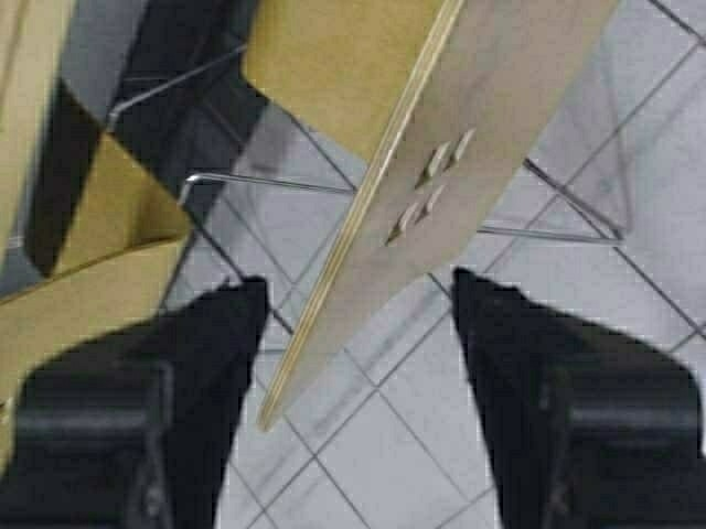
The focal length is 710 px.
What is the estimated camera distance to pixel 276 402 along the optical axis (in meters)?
0.418

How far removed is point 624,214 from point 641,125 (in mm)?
134

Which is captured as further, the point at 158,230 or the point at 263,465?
the point at 263,465

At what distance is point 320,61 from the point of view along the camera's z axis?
0.806m

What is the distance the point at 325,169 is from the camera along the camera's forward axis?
53.28 inches

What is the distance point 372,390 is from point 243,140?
0.575 metres

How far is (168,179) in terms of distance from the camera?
1.617 metres

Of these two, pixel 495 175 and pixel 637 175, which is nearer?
pixel 495 175

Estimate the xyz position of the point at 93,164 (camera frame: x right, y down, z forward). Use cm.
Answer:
(-43.6, -12.4, 106.1)

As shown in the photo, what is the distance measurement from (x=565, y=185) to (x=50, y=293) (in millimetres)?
737

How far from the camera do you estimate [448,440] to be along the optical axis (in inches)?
53.24

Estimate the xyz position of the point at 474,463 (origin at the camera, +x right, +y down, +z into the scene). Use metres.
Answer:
(0.170, 0.407, 1.328)

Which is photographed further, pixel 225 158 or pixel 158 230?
pixel 225 158

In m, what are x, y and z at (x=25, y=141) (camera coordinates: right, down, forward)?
(-0.388, -0.115, 0.766)

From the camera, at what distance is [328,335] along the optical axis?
0.421 meters

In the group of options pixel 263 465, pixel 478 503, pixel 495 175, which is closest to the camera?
pixel 495 175

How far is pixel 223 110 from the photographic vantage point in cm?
147.7

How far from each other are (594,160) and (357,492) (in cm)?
89.1

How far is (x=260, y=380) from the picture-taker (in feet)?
5.313

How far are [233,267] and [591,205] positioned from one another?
0.808m

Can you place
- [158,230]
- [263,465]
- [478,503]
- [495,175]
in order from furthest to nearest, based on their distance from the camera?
[263,465] > [478,503] > [158,230] > [495,175]

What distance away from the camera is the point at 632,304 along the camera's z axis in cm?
108.4

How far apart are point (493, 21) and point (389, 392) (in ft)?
3.783
